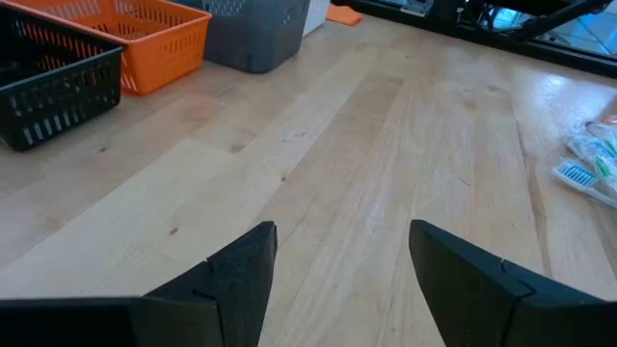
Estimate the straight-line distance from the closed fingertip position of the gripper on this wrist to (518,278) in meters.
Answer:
0.056

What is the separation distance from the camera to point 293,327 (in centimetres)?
15.7

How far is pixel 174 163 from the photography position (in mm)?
233

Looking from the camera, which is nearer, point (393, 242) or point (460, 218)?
point (393, 242)

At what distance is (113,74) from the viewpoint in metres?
0.247

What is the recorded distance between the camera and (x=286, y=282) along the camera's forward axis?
17.5cm

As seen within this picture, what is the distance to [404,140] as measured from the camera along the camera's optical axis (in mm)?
301

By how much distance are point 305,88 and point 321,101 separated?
0.105ft

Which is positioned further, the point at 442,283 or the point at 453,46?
the point at 453,46

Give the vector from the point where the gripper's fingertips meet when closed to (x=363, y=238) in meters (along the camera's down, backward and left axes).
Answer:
(0.022, -0.096, -0.025)

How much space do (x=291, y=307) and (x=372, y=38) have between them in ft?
1.598

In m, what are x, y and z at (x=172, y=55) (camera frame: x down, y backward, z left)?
(-0.116, -0.296, 0.133)

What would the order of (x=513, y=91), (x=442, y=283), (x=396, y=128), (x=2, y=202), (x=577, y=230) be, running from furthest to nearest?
(x=513, y=91) > (x=396, y=128) > (x=577, y=230) > (x=2, y=202) > (x=442, y=283)

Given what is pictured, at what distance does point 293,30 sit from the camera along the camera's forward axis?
1.257 feet

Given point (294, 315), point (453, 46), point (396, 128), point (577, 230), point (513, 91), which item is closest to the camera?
point (294, 315)

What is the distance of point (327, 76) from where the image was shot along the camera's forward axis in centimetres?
38.5

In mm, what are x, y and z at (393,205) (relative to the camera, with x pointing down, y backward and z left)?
(22, -233, -62)

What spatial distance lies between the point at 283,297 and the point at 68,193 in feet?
0.508

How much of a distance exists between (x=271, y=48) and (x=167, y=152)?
0.179m

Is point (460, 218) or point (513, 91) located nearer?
point (460, 218)

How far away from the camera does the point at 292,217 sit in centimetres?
21.0

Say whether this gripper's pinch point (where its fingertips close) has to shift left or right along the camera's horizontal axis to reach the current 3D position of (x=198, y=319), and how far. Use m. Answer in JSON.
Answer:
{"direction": "left", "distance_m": 0.029}

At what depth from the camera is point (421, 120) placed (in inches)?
13.23

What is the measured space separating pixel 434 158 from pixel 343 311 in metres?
0.177

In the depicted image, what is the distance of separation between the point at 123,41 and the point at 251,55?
5.21 inches

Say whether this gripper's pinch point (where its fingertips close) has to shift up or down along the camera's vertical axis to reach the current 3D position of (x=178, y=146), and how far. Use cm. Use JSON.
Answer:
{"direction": "up", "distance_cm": 4.4}

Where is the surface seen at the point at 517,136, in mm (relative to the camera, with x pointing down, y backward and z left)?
(-44, -339, -226)
